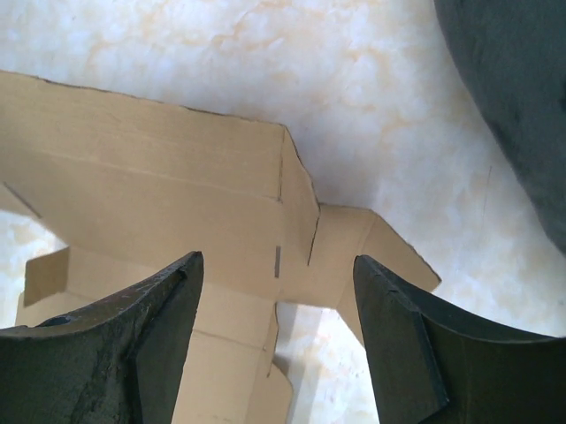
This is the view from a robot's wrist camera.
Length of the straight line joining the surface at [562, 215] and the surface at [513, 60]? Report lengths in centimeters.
about 11.3 cm
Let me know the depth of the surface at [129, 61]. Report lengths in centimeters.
about 39.7 cm
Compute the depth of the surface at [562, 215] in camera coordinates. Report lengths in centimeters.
about 23.8 cm
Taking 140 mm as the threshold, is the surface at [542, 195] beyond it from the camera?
yes
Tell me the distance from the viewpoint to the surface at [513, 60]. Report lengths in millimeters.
about 210 mm
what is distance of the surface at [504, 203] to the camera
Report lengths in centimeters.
about 34.7 cm
